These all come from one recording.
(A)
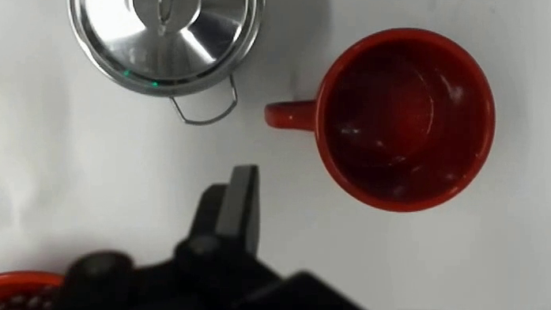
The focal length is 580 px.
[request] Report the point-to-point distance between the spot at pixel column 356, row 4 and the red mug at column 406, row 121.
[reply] Close to 8.0 centimetres.
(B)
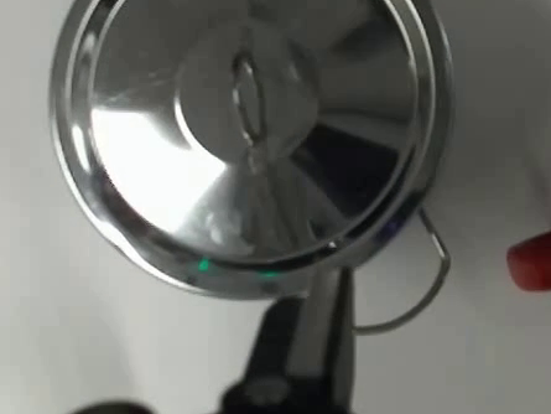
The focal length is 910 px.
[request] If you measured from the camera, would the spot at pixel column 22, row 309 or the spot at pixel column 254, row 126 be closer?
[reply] The spot at pixel column 254, row 126 is closer.
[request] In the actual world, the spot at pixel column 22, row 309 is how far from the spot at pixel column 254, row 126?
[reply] About 12.4 centimetres.
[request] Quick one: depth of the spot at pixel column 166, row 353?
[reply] Depth: 29.8 centimetres.
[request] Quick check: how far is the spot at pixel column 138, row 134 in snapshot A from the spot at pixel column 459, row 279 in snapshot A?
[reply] That's roughly 22.7 centimetres.
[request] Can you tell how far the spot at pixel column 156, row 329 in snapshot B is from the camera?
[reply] The spot at pixel column 156, row 329 in snapshot B sits about 29.9 centimetres away.
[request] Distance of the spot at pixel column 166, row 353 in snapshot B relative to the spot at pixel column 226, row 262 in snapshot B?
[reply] roughly 8.2 centimetres
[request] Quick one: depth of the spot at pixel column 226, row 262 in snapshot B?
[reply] Close to 22.6 centimetres.
